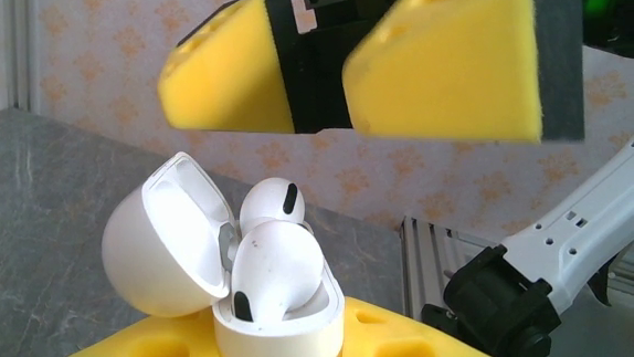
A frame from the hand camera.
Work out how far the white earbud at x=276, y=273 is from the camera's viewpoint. 66 millimeters
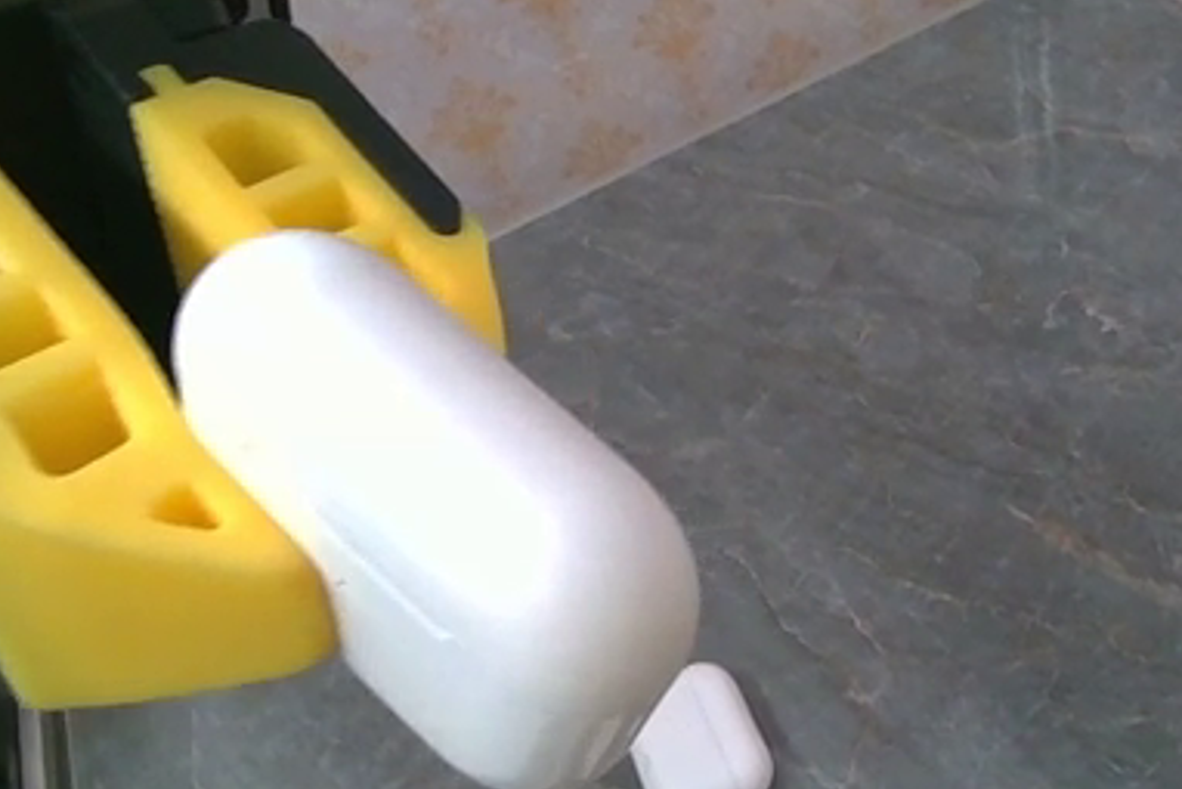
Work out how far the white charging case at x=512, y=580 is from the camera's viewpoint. 103 millimeters
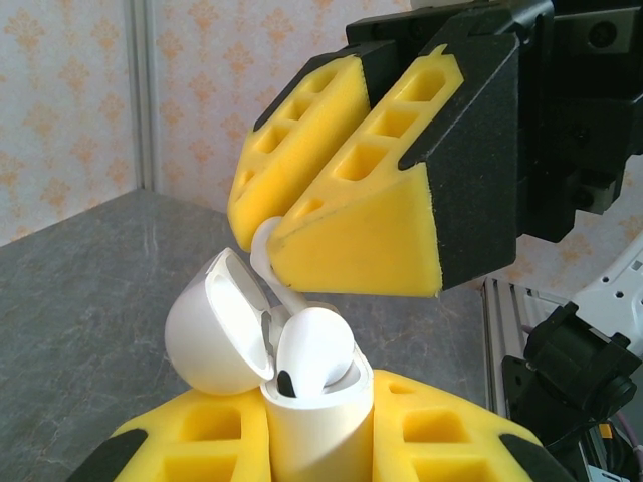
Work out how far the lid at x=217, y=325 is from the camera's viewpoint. 62 millimeters
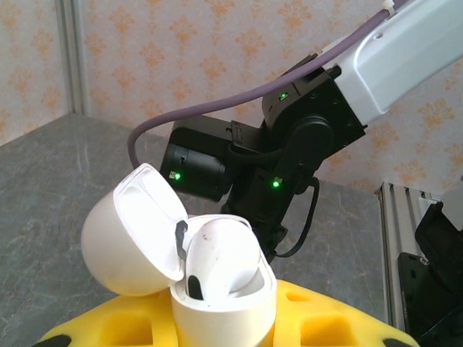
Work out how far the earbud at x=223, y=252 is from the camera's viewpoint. 73 millimeters
